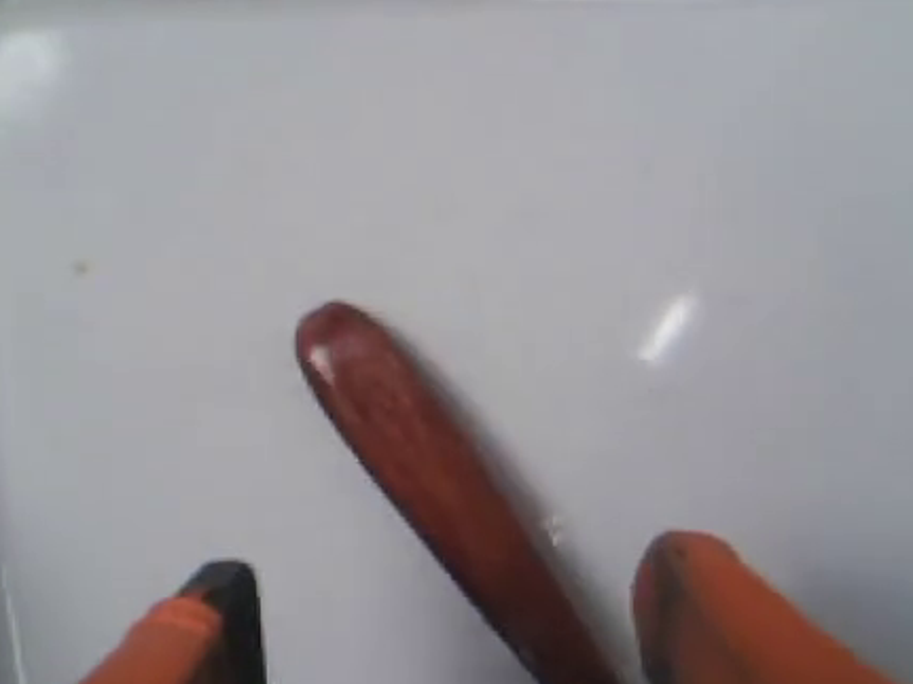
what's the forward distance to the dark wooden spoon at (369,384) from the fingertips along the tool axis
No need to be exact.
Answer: 0.04m
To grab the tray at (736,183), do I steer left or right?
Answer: right
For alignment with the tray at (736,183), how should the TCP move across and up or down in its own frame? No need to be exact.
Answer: right by 0.04m, then up by 0.04m
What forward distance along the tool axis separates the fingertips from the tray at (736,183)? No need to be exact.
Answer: 0.05m
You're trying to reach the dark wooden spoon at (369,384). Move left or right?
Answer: left
